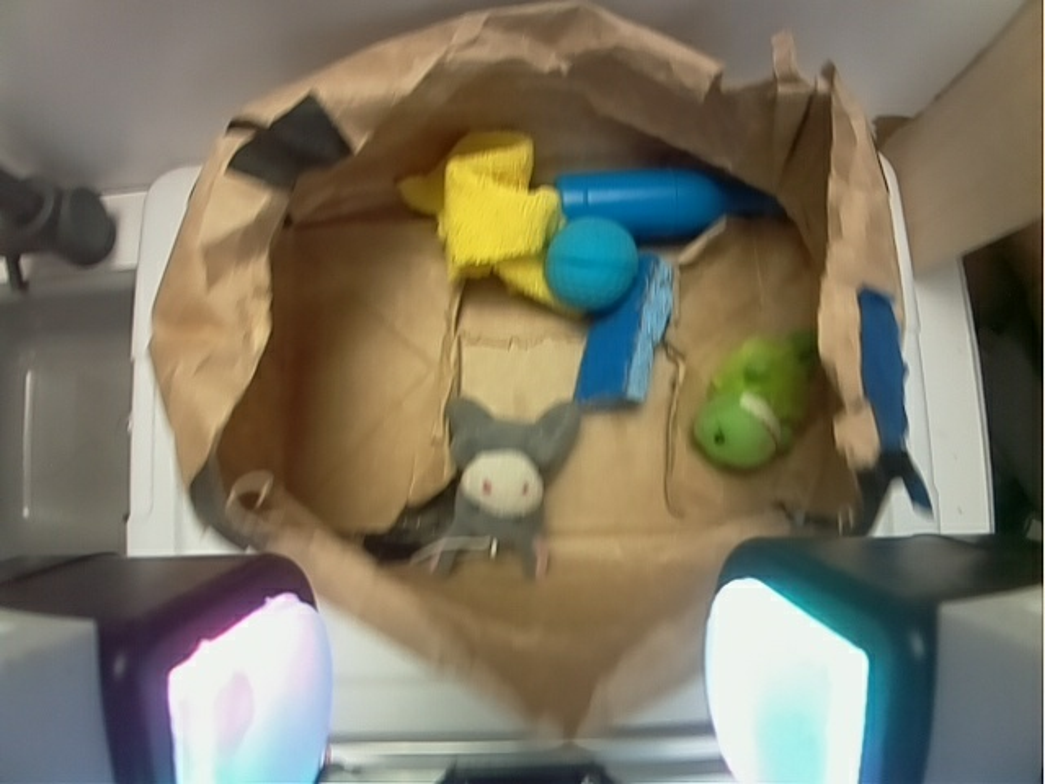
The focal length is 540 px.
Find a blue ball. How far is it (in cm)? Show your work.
Position in the image: (593, 257)
Endpoints: (591, 218), (591, 311)
Span in the image = 311 - 218 = 93 px
Real span ≈ 4.0 cm
Depth = focal length · real span / span in the image = 540 · 4.0 / 93 = 23.2 cm
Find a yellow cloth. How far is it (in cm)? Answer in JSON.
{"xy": [498, 224], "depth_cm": 22.0}
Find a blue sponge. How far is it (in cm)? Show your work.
Position in the image: (626, 335)
Endpoints: (604, 407), (650, 255)
Span in the image = √((650 - 604)² + (407 - 255)²) = 159 px
Real span ≈ 7.2 cm
Depth = focal length · real span / span in the image = 540 · 7.2 / 159 = 24.5 cm
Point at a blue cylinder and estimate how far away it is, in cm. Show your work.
Position in the image: (662, 204)
Endpoints: (668, 170), (668, 240)
Span in the image = 240 - 170 = 70 px
Real span ≈ 3.2 cm
Depth = focal length · real span / span in the image = 540 · 3.2 / 70 = 24.7 cm
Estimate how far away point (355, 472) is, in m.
0.261
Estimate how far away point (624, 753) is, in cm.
24.8
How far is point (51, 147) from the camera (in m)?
0.267
